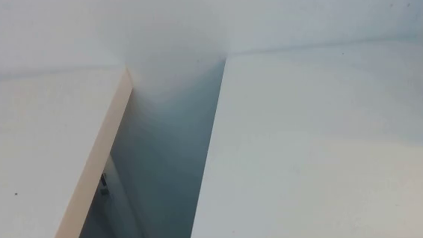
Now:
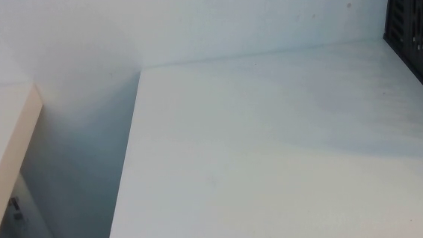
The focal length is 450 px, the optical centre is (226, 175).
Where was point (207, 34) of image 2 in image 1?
[295, 23]
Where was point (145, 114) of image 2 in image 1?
[230, 101]
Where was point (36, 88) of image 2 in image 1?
[128, 72]
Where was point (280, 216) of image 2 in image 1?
[365, 208]
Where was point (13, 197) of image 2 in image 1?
[101, 174]
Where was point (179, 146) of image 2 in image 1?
[263, 132]
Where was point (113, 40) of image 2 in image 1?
[202, 27]
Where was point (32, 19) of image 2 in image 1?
[129, 6]
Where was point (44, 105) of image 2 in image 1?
[134, 90]
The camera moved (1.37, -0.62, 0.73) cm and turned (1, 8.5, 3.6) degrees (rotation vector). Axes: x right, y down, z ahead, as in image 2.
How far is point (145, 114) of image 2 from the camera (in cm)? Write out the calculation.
Same point in image 1: (230, 101)
Lens distortion: small
Corrected for the turn = (230, 101) rotated by (-1, -8.5, -3.6) degrees = (158, 110)
Shift in x = 158 - 145 = 13 px
Pixels from centre = 158 - 226 = -68 px
Depth = (focal length * move right - pixels from centre * move ahead) / shift = (450 * 1.37 - (-68) * 0.73) / 13 = (616.5 - (-49.64)) / 13 = 666.14 / 13 = 51.2 cm
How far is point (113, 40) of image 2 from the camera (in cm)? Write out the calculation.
Same point in image 1: (202, 27)
Lens distortion: small
Corrected for the turn = (202, 27) rotated by (-1, -8.5, -3.6) degrees = (125, 37)
Shift in x = 125 - 113 = 12 px
Pixels from centre = 125 - 226 = -101 px
Depth = (focal length * move right - pixels from centre * move ahead) / shift = (450 * 1.37 - (-101) * 0.73) / 12 = (616.5 - (-73.73)) / 12 = 690.23 / 12 = 57.5 cm
